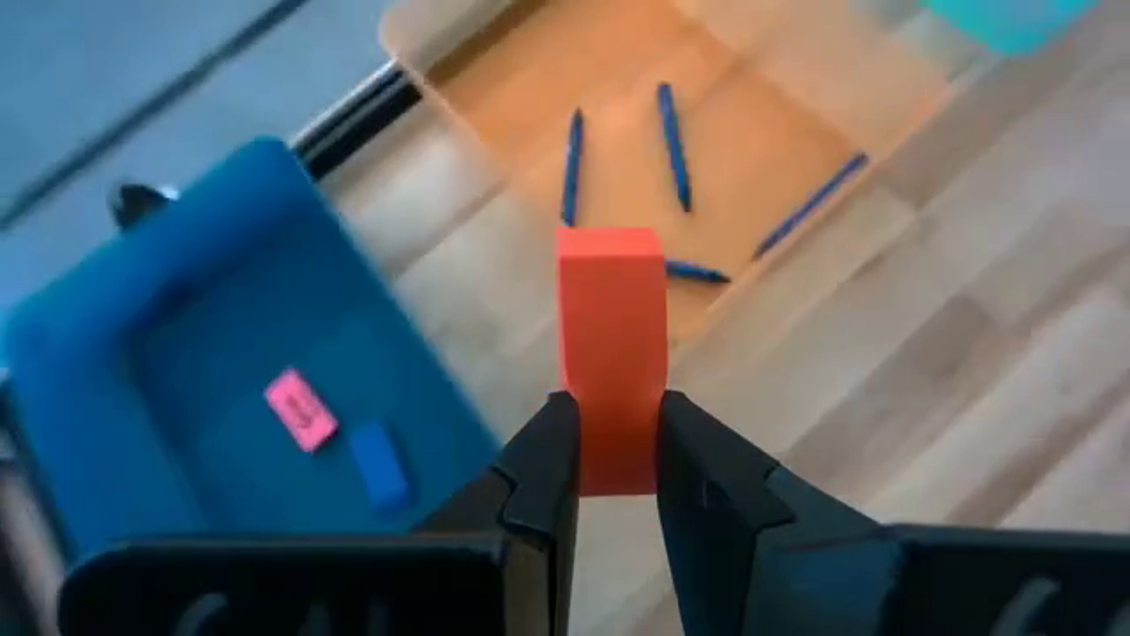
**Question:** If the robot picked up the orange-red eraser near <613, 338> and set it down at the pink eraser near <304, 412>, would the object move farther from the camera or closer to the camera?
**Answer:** farther

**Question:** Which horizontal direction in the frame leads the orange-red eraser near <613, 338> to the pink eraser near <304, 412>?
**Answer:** left

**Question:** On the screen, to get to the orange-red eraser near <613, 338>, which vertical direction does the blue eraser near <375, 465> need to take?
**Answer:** up

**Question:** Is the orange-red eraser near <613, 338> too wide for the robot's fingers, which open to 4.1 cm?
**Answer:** no

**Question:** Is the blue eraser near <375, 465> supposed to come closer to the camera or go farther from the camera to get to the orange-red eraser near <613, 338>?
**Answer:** closer

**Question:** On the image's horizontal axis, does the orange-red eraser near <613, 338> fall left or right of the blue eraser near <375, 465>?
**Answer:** right

